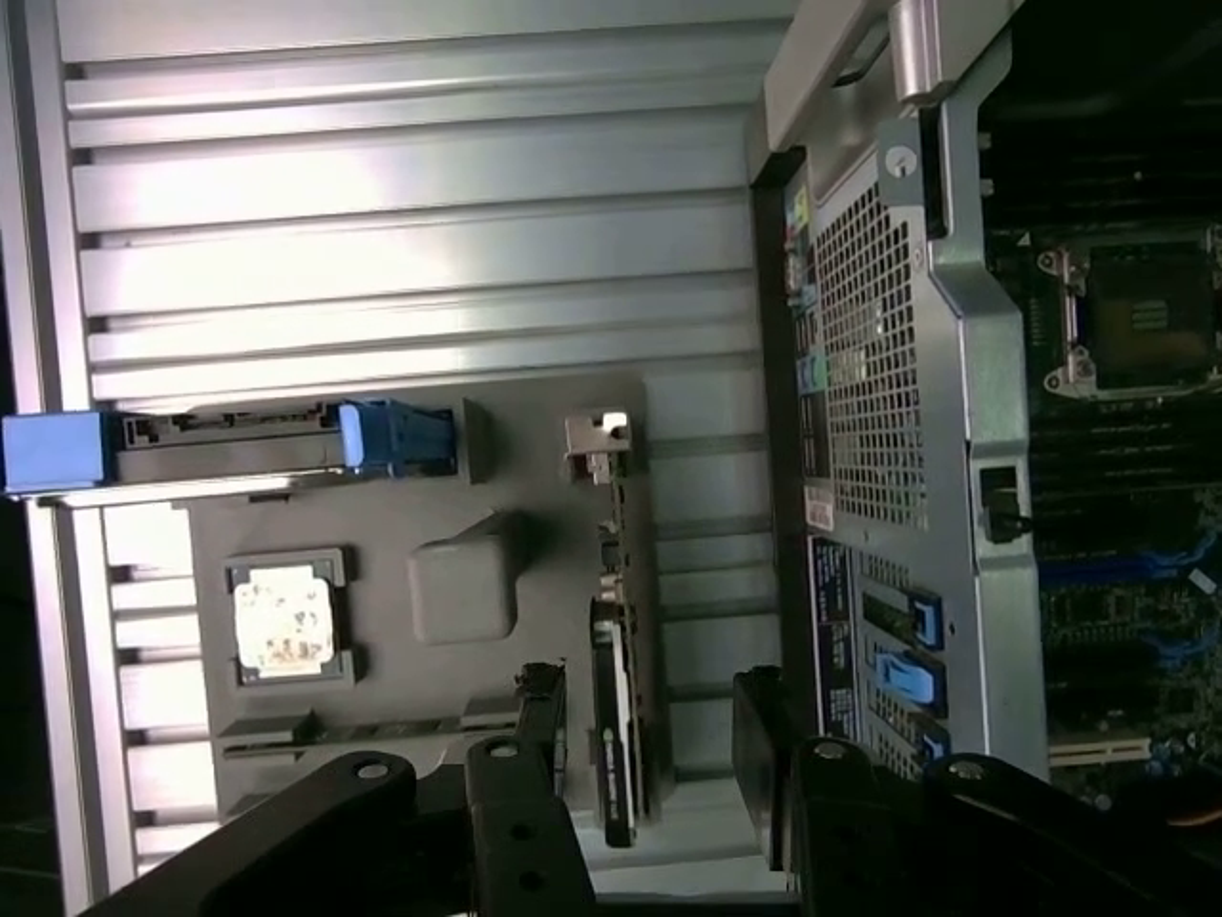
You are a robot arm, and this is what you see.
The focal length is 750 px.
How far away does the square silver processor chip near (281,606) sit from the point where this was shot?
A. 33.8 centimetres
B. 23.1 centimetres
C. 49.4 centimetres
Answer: A
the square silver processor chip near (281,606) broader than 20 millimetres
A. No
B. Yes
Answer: B
